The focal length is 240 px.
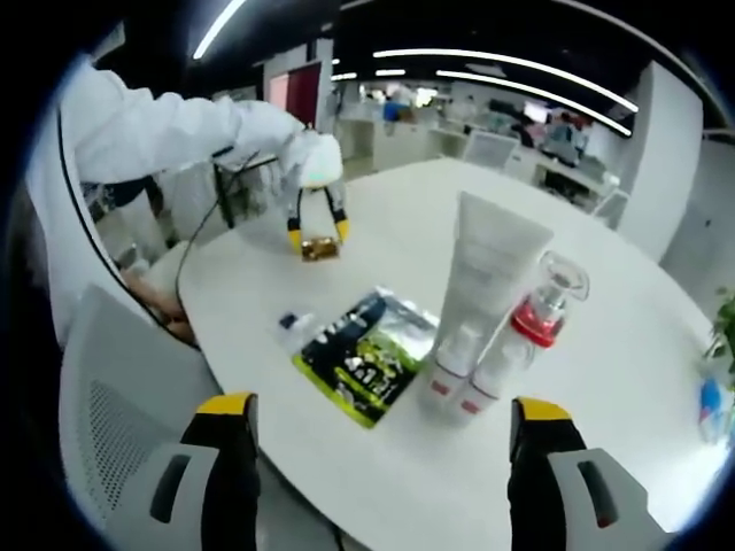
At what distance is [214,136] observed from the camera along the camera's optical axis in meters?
0.209

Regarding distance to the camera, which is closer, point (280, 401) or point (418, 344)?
point (280, 401)

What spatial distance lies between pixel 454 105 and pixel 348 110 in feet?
6.508

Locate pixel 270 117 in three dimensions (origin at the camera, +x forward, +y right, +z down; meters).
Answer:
(0.253, -0.156, -0.236)

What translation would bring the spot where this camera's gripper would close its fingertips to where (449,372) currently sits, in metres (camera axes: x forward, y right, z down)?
(0.036, 0.037, 0.007)

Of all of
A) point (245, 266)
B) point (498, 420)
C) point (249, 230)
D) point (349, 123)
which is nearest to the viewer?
point (498, 420)

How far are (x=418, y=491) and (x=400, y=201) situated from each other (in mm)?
572

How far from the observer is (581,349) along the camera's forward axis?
10.41 inches

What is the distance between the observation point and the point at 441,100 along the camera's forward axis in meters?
3.434

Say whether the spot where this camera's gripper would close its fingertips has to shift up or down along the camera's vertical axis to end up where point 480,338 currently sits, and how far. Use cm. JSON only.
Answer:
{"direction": "up", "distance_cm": 2.3}

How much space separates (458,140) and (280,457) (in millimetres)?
3006

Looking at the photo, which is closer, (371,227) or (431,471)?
(431,471)

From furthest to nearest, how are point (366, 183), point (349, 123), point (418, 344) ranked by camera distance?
point (349, 123), point (366, 183), point (418, 344)

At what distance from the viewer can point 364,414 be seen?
0.210 meters

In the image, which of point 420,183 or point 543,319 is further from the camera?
point 420,183

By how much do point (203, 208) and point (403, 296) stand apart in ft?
5.815

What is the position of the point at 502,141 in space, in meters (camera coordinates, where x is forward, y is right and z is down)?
(1.429, 0.902, -1.088)

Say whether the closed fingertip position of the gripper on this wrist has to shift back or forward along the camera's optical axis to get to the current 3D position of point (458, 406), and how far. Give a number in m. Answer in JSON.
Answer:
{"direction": "forward", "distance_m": 0.050}

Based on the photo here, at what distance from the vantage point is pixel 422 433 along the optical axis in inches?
7.84

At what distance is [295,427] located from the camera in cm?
19.6

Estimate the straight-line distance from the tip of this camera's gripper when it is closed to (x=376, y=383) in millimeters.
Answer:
119

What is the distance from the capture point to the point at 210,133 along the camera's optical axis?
0.203 m

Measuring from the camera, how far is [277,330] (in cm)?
28.1

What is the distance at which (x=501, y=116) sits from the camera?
3120 millimetres

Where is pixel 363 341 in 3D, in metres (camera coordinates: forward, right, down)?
(0.273, -0.021, 0.063)

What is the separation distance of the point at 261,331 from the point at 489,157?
192.4 centimetres

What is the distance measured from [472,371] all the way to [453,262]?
3.04 inches
